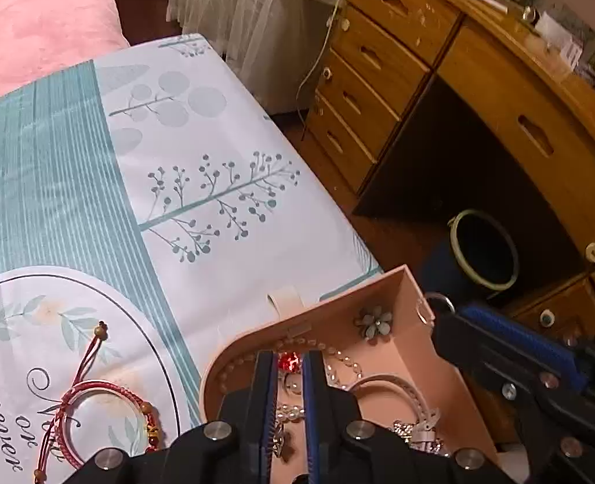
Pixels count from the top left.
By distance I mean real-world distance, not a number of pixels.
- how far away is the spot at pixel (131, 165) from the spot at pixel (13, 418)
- about 200 mm
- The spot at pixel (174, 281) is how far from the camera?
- about 215 mm
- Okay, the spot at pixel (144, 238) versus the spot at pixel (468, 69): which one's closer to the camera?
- the spot at pixel (144, 238)
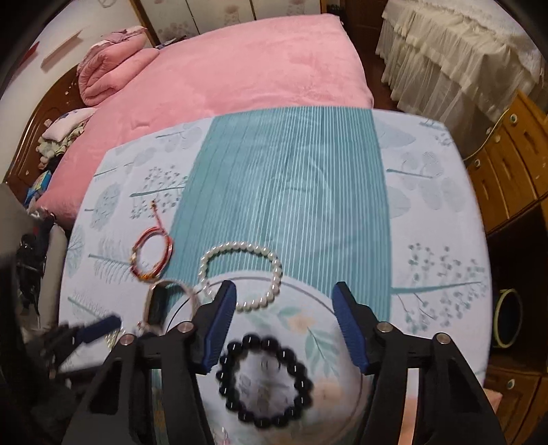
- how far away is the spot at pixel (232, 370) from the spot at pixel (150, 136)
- about 385 mm
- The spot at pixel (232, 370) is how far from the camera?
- about 154 mm
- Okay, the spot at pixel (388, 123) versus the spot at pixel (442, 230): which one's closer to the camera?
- the spot at pixel (442, 230)
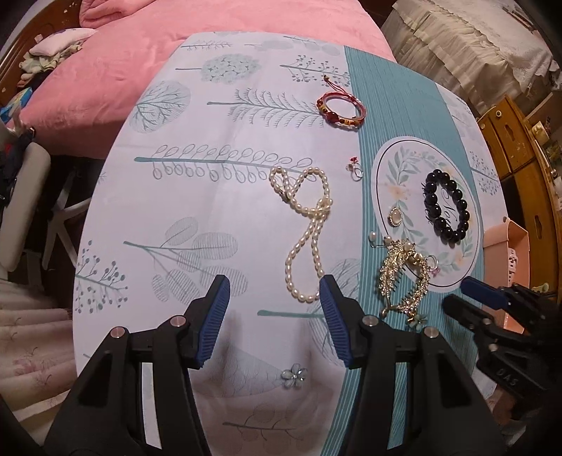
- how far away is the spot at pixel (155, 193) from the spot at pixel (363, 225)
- about 202 mm
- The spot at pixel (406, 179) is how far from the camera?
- about 216 mm
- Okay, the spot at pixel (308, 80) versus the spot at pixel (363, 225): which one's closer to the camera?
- the spot at pixel (363, 225)
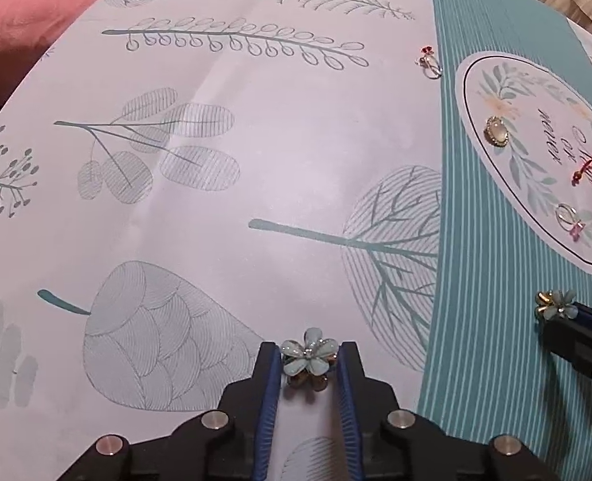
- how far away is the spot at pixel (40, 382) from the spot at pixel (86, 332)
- about 34 mm
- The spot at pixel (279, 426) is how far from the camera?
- about 120 mm
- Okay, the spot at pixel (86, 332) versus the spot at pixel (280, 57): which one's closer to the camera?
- the spot at pixel (86, 332)
